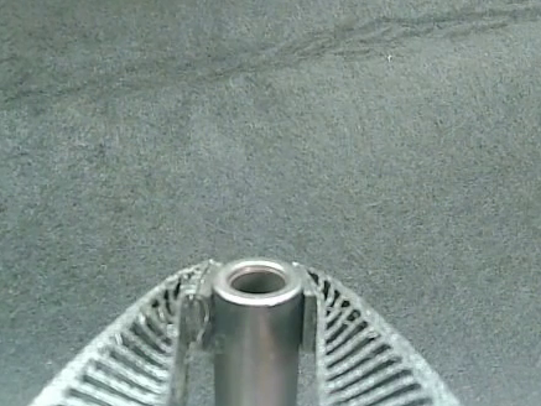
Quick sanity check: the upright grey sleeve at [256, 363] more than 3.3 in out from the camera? yes
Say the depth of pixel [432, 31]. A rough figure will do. 11 in
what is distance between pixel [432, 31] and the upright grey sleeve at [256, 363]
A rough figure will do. 8 in
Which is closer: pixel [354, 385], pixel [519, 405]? pixel [354, 385]
